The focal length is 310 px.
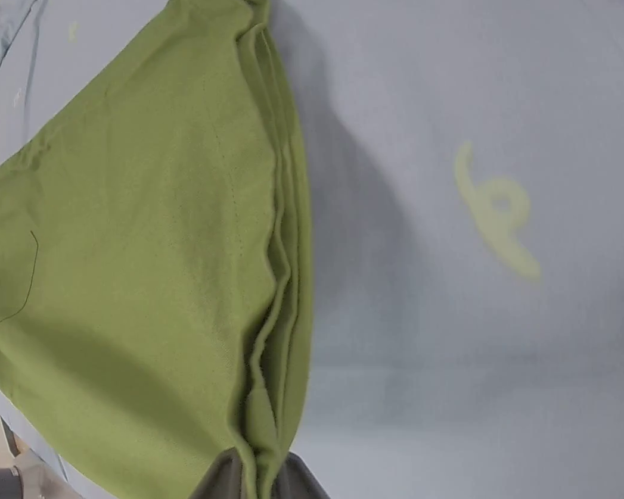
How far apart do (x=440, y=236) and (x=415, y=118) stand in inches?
1.80

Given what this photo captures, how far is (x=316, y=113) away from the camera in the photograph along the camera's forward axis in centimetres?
13.3

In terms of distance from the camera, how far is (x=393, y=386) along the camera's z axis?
11.3 cm

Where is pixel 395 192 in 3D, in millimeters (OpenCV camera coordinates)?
(32, -22, 118)

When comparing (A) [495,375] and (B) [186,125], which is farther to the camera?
(B) [186,125]

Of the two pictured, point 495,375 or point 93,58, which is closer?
point 495,375

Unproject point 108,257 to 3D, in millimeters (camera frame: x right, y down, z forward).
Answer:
(-132, 2, 175)

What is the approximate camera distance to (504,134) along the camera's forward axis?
0.336 ft

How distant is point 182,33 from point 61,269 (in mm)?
201

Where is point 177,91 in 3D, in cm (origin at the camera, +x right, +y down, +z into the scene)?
(-7.0, -8.9, 15.2)

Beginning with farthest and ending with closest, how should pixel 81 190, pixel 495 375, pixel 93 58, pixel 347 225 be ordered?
pixel 93 58
pixel 81 190
pixel 347 225
pixel 495 375

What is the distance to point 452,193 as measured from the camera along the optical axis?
10.9 centimetres

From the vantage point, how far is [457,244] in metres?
0.108

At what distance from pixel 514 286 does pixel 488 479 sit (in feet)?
0.238

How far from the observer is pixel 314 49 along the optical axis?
134 millimetres

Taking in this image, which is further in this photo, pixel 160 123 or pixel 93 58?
pixel 93 58

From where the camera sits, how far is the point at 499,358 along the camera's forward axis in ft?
0.322

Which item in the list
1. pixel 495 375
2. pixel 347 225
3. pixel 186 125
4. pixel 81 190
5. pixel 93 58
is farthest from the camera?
pixel 93 58

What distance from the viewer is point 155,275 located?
153 millimetres

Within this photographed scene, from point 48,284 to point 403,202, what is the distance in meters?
0.283

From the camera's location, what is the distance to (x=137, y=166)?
164 millimetres

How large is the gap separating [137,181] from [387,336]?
156 millimetres

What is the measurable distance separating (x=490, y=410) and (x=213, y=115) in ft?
0.549
